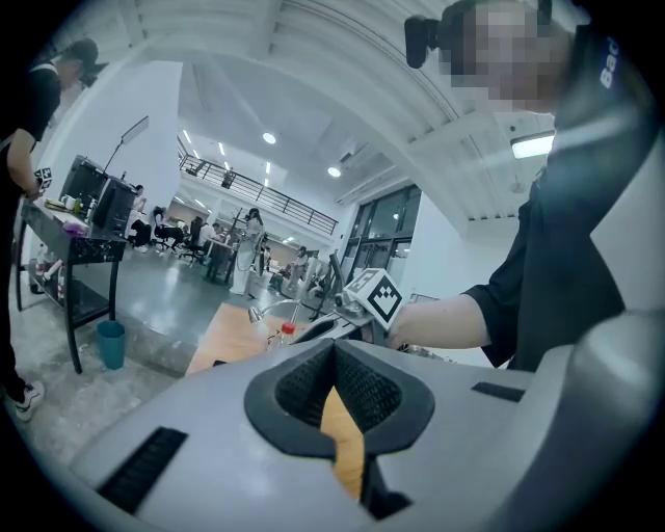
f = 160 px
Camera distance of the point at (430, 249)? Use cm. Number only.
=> 296.0
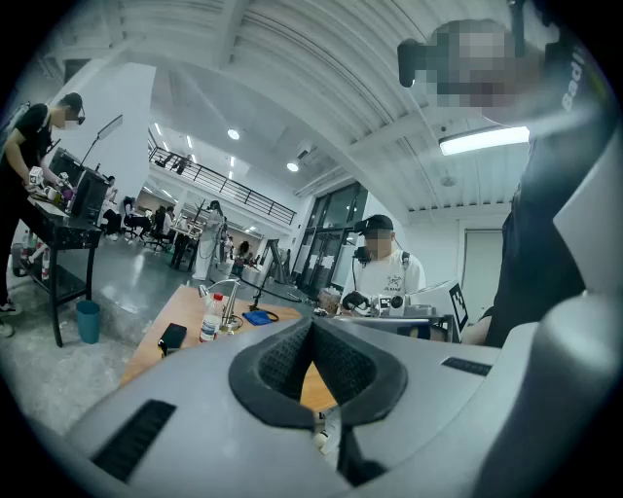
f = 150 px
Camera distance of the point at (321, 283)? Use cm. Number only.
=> 471.4
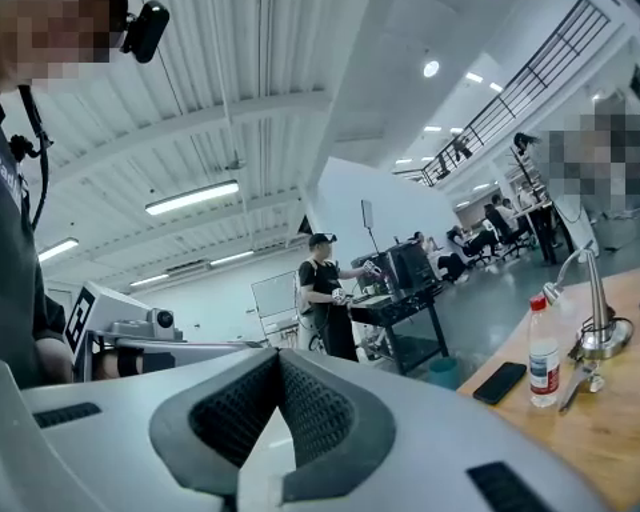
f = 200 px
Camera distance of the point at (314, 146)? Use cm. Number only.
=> 239.5
